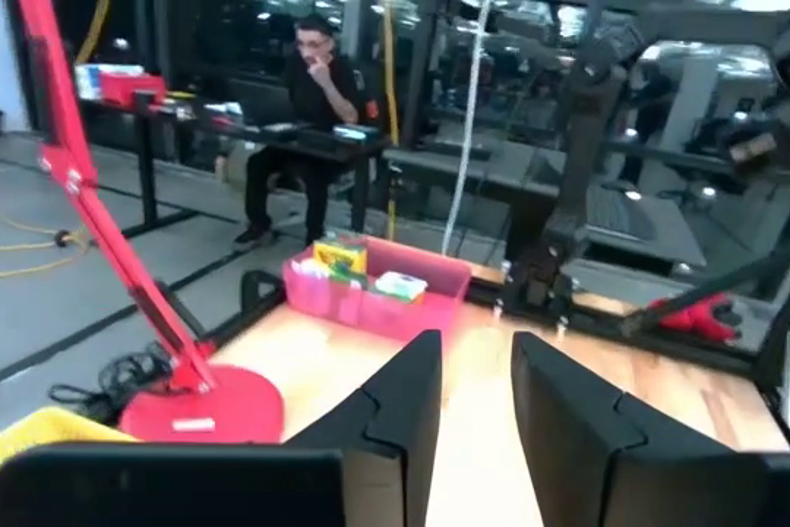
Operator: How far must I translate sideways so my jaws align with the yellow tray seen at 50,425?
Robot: left: 32.7 centimeters
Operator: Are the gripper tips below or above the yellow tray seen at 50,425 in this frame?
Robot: above
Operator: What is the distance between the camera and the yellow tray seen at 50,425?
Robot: 39.0 centimeters
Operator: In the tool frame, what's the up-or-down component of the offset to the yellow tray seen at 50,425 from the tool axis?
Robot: down: 20.0 centimeters
